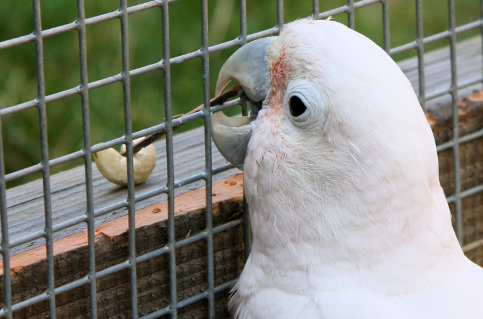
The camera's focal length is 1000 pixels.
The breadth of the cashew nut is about 1.5 cm.
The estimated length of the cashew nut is 2.2 cm.
